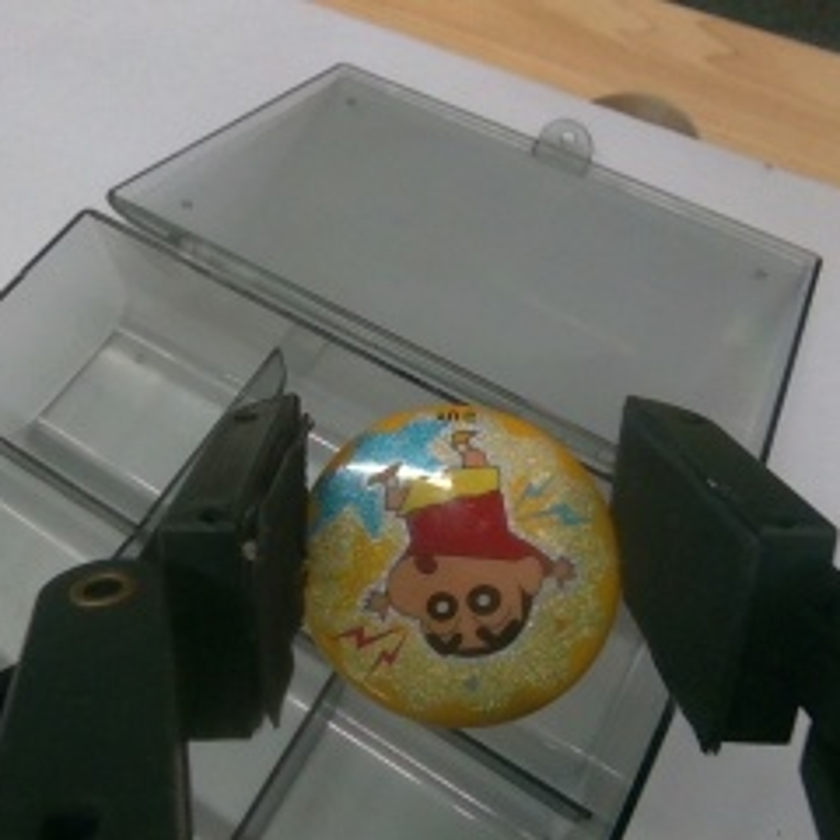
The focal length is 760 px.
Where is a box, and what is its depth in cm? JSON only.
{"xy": [383, 257], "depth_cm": 25.1}
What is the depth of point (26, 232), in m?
0.258
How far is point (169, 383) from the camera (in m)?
0.229
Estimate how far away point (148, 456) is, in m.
0.218
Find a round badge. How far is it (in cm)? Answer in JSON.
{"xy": [463, 593], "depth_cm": 8.3}
